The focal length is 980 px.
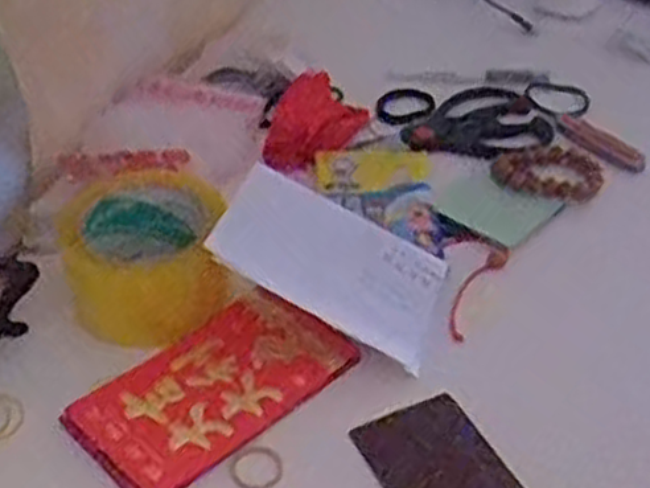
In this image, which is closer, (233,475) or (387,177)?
(233,475)

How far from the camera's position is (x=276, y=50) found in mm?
891

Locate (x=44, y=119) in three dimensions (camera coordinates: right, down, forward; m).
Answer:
(-0.204, -0.090, 0.714)

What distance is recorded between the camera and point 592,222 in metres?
0.785

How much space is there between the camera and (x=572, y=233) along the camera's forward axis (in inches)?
30.93

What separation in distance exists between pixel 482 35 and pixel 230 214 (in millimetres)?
463

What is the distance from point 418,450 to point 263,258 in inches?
7.19

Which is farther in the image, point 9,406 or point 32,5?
point 32,5

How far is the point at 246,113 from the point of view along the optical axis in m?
0.819

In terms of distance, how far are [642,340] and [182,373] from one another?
0.443 metres

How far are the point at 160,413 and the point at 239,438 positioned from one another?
0.051 m

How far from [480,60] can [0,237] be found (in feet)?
1.990

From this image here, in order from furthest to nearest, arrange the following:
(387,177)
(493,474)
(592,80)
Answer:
(592,80)
(387,177)
(493,474)

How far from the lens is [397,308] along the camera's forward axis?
0.674m

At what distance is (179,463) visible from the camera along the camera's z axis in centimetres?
55.7

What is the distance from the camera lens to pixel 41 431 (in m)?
0.579

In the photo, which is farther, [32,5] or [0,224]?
[32,5]

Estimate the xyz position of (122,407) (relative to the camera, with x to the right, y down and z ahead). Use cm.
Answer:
(-12.0, 9.7, 58.0)

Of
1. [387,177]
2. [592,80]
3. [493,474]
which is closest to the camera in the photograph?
[493,474]

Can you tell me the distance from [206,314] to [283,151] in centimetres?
19.8

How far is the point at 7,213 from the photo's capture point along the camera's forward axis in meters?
0.589

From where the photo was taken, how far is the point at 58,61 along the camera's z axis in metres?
0.726

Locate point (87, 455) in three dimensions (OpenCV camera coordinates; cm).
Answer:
(-13.9, 12.4, 57.2)
